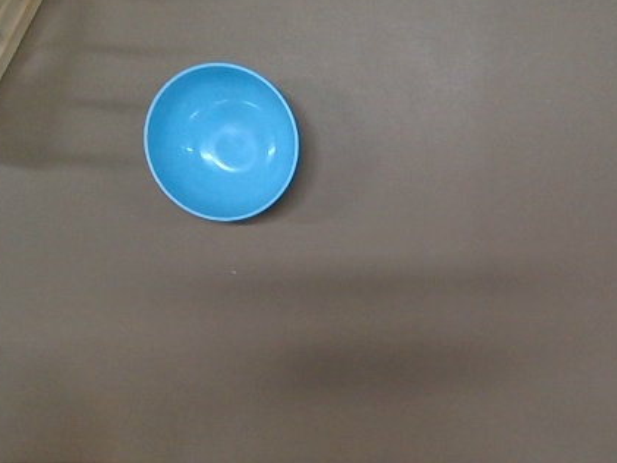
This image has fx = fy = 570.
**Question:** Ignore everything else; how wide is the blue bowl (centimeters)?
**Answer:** 13.3

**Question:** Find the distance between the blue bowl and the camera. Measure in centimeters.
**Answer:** 52.8

